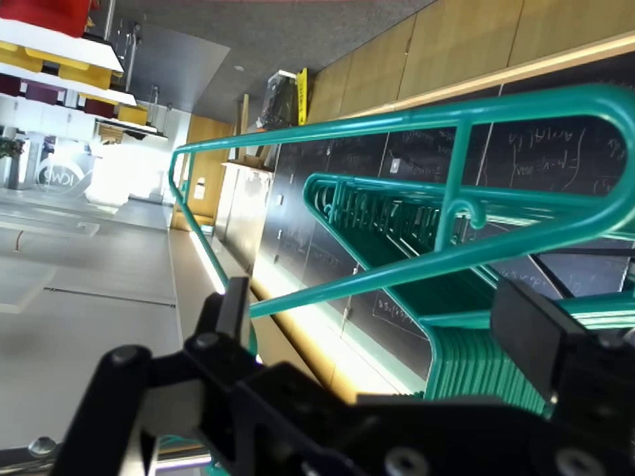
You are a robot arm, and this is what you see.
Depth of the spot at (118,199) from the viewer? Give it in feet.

24.0

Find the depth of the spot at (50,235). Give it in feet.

19.5

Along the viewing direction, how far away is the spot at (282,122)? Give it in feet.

17.2

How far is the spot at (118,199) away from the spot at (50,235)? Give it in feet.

5.0

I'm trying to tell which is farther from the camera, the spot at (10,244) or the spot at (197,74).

spot at (197,74)

